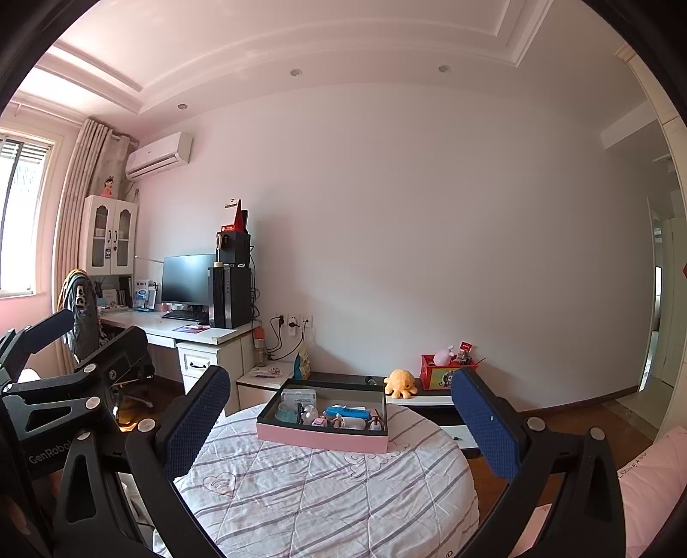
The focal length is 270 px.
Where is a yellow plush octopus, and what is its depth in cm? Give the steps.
Position in the image: (399, 382)
Opposite edges: (385, 384), (414, 384)
Span in the image = 414 − 385 = 29 px
Physical span ≈ 16.1 cm
Distance from the camera = focal length × physical span ÷ span in the image = 270 × 16.1 ÷ 29 = 149.9 cm
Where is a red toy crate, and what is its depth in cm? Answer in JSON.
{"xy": [433, 376], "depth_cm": 143.0}
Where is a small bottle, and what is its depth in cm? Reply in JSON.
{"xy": [258, 334], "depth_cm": 166.9}
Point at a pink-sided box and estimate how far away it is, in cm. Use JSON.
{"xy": [366, 396], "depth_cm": 70.4}
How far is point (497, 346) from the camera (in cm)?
156.1
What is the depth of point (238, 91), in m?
1.587
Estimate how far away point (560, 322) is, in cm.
146.7
